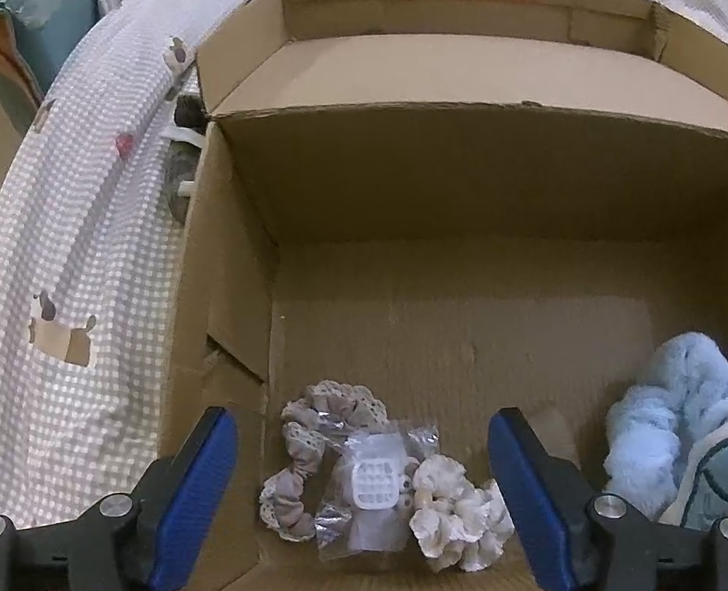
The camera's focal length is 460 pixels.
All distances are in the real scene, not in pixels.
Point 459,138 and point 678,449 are 17 cm apart.
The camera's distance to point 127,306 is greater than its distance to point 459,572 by 9 cm.
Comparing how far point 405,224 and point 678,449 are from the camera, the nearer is point 678,449.
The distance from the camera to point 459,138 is 18 cm.
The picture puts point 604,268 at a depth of 24 cm.
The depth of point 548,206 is 22 cm.
